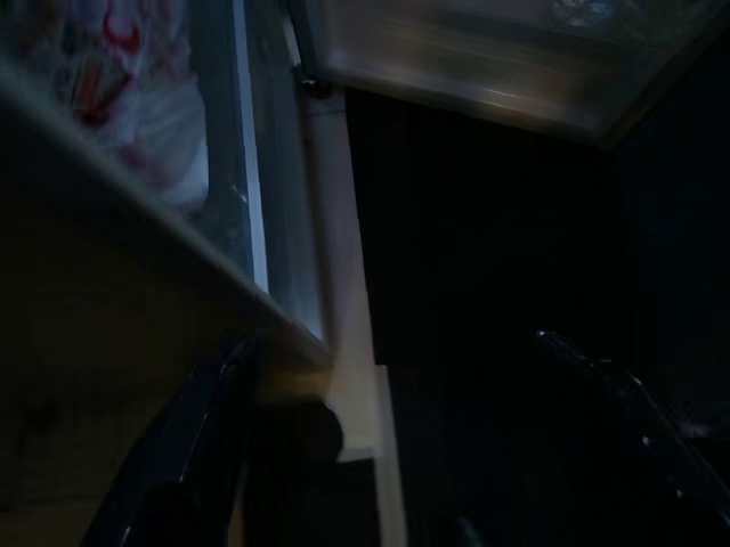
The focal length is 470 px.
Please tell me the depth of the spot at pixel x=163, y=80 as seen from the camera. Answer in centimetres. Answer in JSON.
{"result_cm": 42.0}
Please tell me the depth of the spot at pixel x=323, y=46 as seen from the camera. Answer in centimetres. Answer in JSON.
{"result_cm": 74.2}
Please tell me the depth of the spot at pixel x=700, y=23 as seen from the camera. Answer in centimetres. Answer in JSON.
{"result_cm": 43.2}
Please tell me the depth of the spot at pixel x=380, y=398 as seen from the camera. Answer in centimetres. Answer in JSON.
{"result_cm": 66.7}
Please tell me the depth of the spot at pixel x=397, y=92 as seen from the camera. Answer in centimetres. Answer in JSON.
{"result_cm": 77.9}
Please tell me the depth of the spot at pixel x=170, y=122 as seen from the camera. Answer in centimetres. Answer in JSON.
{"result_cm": 41.1}
